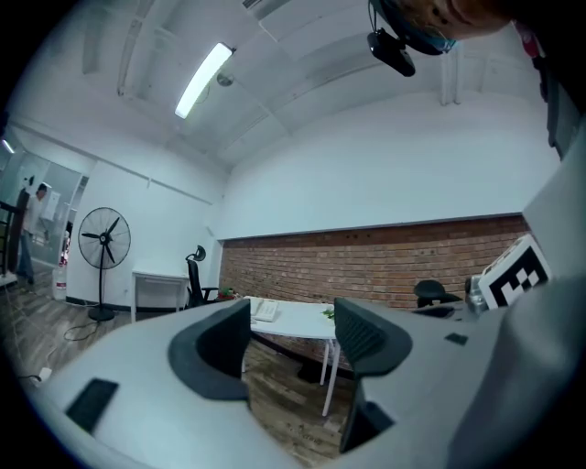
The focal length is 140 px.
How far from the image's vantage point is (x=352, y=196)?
115.8cm

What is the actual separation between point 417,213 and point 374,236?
0.390 meters

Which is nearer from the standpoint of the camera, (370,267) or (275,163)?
(370,267)

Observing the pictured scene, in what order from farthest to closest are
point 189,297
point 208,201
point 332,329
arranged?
point 208,201 > point 189,297 > point 332,329

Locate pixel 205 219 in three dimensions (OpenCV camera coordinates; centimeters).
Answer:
(-168.2, -26.5, 238.3)

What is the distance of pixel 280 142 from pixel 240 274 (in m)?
2.203

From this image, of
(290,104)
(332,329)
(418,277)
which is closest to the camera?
(332,329)

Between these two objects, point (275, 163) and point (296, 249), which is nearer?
point (296, 249)

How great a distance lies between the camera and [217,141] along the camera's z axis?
2185 mm

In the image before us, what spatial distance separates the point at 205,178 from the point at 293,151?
1.866 metres

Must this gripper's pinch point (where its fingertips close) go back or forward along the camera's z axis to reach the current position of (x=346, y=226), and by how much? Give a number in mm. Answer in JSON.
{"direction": "forward", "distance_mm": 1027}

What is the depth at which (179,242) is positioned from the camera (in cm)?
195.3

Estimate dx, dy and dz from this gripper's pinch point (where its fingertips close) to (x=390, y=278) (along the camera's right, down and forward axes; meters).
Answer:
(0.770, 0.307, 0.839)

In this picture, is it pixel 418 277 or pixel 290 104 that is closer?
pixel 418 277

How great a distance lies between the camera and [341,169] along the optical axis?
1.279m

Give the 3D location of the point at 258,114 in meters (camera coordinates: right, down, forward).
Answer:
(-0.530, -1.807, 1.697)

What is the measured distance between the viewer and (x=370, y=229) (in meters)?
1.135

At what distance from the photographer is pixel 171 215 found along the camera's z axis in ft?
6.120

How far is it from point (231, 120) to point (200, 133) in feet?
2.359

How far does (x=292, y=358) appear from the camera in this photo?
124.1 cm

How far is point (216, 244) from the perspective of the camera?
96.09 inches

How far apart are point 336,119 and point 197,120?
2.262 metres

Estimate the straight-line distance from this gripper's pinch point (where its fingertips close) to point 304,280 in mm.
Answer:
1348

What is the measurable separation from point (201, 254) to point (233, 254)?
2.812 feet

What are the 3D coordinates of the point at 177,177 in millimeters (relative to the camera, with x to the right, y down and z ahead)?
(-2063, -995, 1929)

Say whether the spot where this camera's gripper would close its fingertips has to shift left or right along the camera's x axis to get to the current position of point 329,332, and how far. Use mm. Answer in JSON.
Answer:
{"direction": "right", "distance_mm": 163}

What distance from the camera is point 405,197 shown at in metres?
0.901
